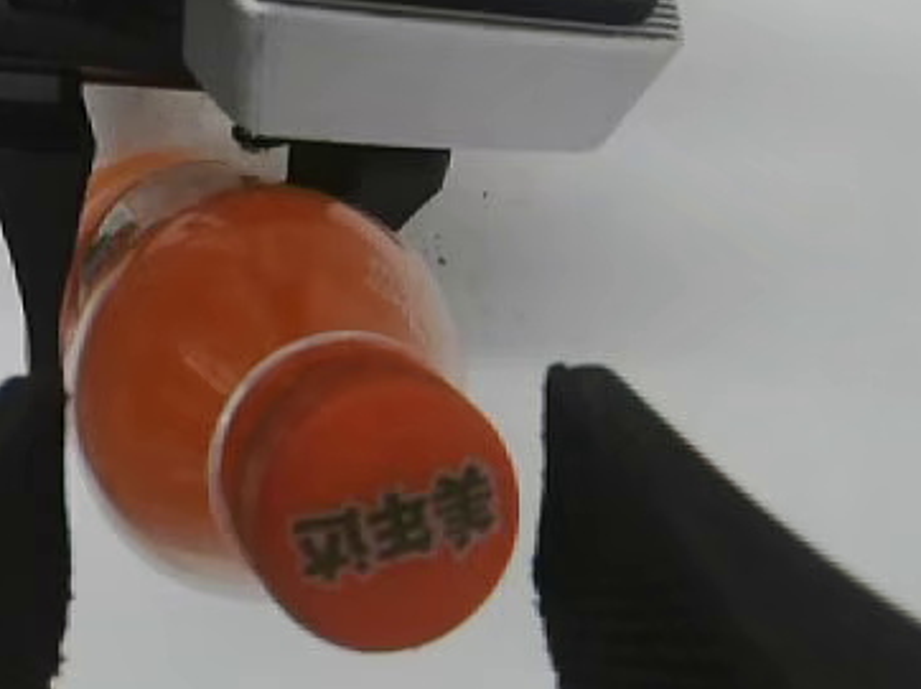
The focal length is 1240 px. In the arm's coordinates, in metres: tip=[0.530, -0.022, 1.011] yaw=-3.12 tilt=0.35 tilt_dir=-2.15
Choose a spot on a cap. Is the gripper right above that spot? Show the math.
Cap: pixel (372, 517)
Going straight down, the gripper lands at: (192, 274)
Gap right in the image ~ 0.015 m
Gap up in the image ~ -0.018 m
Image right, in the arm's axes = (cos(yaw), sin(yaw)) = (cos(-3.12), sin(-3.12)) = (-1.000, -0.022)
Image up, in the arm's axes = (-sin(yaw), cos(yaw)) = (0.022, -1.000)
Move = gap right * image right + gap up * image up = 0.015 * (-1.000, -0.022) + (-0.018) * (0.022, -1.000) = (-0.015, 0.018) m
New position = tip + move = (0.530, -0.022) + (-0.015, 0.018) = (0.515, -0.004) m
Length of the move = sqrt((-0.015)**2 + 0.018**2) = 0.023 m
Lined up (within 0.02 m)? 0.023 >= 0.02, so no
